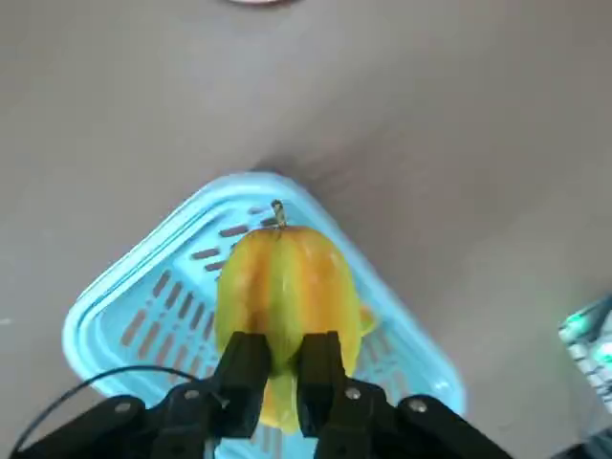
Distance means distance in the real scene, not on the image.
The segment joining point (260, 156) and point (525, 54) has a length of 12.1 in.
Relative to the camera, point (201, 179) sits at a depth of 16.6 in.
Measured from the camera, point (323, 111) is 15.8 in away.
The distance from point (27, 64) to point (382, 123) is 14.4 in.
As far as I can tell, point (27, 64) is 14.3 in from the camera.
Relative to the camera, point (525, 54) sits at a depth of 15.5 in.
